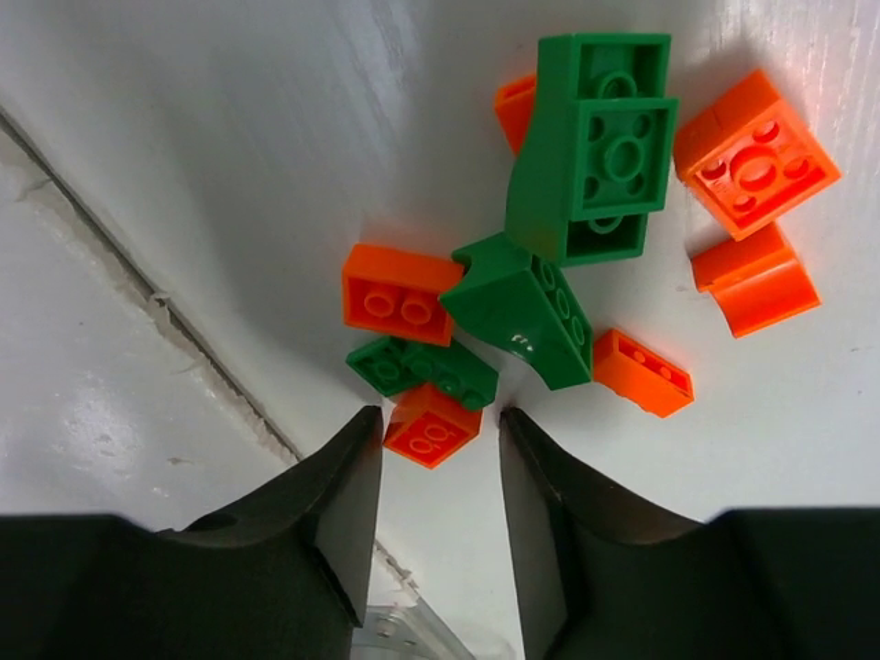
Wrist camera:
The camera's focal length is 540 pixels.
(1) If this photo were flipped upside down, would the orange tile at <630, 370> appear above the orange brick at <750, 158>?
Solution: yes
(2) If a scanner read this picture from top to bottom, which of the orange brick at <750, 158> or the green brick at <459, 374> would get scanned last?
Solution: the green brick
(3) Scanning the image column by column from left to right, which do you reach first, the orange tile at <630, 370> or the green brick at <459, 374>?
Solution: the green brick
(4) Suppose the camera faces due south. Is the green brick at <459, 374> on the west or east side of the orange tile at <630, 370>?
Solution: east
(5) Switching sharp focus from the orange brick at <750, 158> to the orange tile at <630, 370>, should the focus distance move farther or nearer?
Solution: farther
